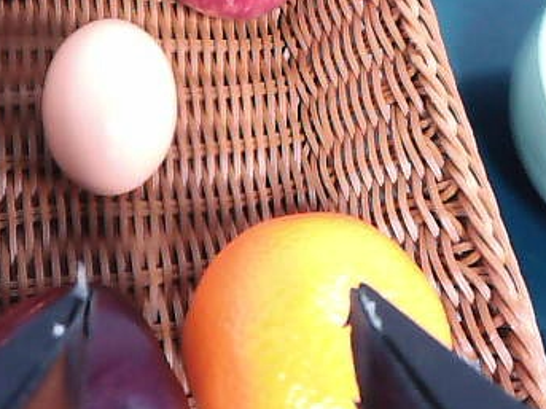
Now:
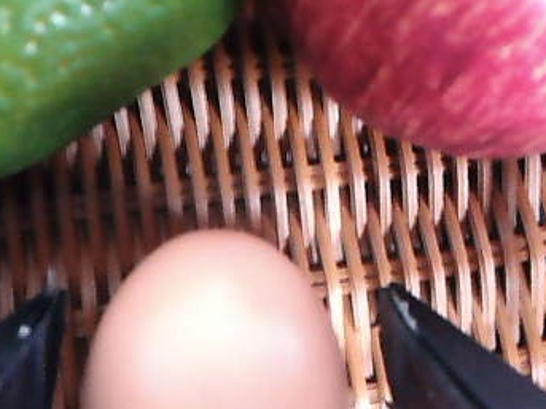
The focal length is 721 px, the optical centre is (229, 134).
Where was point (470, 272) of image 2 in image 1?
[238, 97]
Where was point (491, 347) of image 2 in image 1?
[249, 134]
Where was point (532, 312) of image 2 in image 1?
[269, 118]
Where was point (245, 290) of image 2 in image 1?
[129, 29]
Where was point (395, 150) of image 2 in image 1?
[200, 33]
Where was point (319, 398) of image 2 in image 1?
[162, 74]
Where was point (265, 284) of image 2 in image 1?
[138, 31]
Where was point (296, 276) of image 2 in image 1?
[152, 40]
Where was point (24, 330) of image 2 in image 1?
on the gripper
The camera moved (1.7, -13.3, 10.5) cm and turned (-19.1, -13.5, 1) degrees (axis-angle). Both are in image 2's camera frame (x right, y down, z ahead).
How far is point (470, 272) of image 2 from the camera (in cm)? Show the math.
Same point in image 1: (238, 97)
Lens distortion: small
Without the rotation = (238, 97) rotated by (19.1, 13.5, -1) degrees = (418, -166)
Parallax in y = -166 - 272 = -438 px
Pixels from centre = -166 - 134 = -300 px
Depth = (focal length × move down - pixels from centre × move ahead) / parallax = (721 × (-13.3) - (-300) × 10.5) / (-438) = (-9589.3 - (-3150)) / (-438) = -6439.3 / (-438) = 14.7 cm
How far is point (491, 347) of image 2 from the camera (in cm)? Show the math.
Same point in image 1: (249, 134)
Lens distortion: small
Without the rotation = (249, 134) rotated by (19.1, 13.5, -1) degrees = (429, -124)
Parallax in y = -124 - 347 = -471 px
Pixels from centre = -124 - 134 = -258 px
Depth = (focal length × move down - pixels from centre × move ahead) / parallax = (721 × (-13.3) - (-258) × 10.5) / (-471) = (-9589.3 - (-2709)) / (-471) = -6880.3 / (-471) = 14.6 cm
